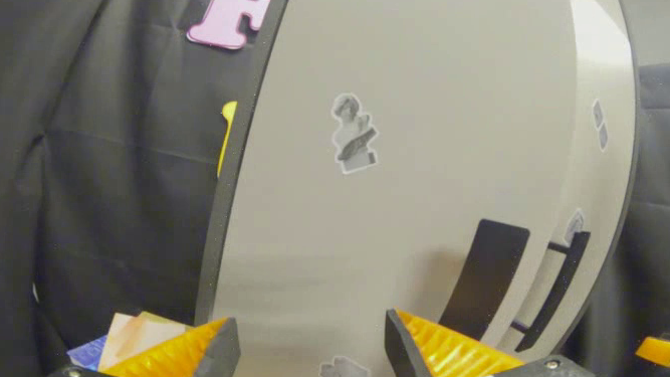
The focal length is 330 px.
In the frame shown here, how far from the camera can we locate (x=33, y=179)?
59.9 centimetres

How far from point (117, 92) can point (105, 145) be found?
0.176 m

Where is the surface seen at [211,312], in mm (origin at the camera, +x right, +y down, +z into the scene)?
(-134, 161, 317)

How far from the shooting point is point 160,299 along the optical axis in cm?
80.7

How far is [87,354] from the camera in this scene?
438mm

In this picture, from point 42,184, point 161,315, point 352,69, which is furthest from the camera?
point 161,315

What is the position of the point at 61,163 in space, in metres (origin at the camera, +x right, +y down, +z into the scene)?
(-0.771, -0.059, 0.665)

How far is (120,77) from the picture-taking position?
0.720 m

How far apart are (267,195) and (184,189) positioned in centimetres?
62.5

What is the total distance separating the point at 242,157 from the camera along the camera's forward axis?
30.2 cm

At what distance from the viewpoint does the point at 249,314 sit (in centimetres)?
32.0

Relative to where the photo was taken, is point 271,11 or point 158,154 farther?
point 158,154

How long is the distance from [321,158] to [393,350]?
0.206m

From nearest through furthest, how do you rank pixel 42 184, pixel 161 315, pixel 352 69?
pixel 352 69 < pixel 42 184 < pixel 161 315

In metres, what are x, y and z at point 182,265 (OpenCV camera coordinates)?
(-0.432, 0.264, 0.828)

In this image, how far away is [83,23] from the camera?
62.3 centimetres

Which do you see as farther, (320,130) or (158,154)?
(158,154)

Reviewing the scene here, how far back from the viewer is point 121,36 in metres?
0.702

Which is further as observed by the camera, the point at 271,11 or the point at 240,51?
the point at 240,51

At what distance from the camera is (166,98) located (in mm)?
781

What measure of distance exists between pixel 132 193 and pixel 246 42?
1.990ft

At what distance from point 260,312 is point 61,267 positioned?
81.8 centimetres

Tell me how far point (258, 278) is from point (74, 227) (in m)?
0.763
